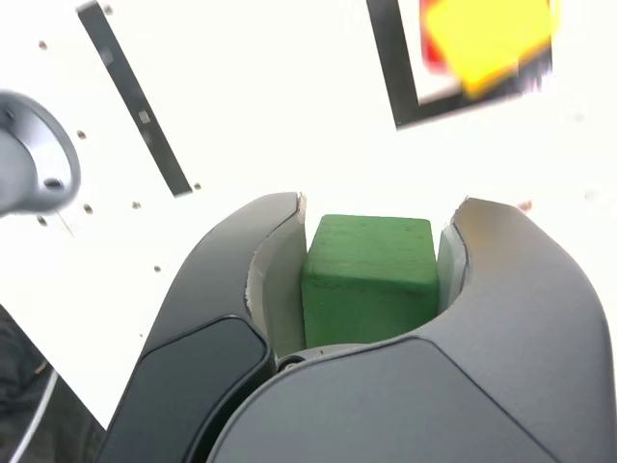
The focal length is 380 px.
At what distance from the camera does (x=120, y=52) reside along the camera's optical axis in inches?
10.68

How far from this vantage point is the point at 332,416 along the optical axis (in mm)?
53

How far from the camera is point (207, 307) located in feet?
0.252

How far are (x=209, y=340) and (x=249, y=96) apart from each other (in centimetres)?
23.2

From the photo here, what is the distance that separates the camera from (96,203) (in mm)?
340

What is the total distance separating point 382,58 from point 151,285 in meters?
0.295

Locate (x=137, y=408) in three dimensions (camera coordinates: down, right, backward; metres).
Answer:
(0.029, -0.028, -0.061)

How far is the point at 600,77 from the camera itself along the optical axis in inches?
8.88

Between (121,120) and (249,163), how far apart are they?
0.108m

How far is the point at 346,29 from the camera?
0.238 meters

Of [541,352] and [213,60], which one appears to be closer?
[541,352]

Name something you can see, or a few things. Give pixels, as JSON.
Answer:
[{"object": "yellow cube", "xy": [490, 36]}, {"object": "red cube", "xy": [432, 46]}]

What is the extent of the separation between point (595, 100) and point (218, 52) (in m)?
0.246

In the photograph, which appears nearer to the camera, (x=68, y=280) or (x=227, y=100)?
(x=227, y=100)

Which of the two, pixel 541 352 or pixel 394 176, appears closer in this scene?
pixel 541 352

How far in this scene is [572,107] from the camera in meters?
0.235

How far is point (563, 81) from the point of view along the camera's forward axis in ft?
0.753

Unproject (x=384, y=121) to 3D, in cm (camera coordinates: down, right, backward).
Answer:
(-7.7, 5.4, -26.0)
